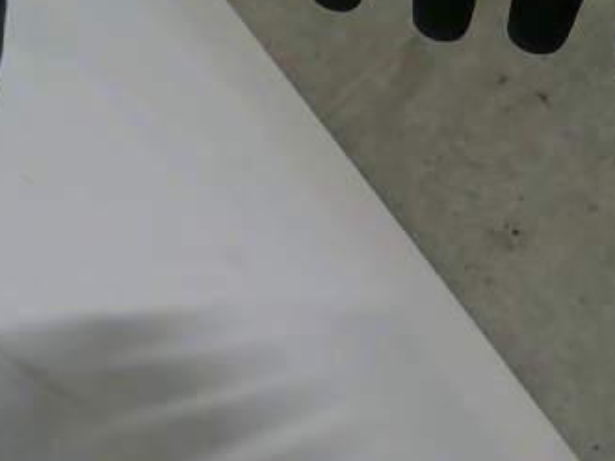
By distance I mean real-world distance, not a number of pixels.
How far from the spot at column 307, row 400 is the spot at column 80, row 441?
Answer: ~0.131 meters
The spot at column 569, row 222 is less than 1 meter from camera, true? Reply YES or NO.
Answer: YES
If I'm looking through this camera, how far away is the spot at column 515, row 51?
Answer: ~0.653 meters
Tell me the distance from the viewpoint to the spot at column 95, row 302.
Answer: ~0.252 meters
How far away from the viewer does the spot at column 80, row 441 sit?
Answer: ~0.202 meters
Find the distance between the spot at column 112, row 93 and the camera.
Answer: ~0.384 meters
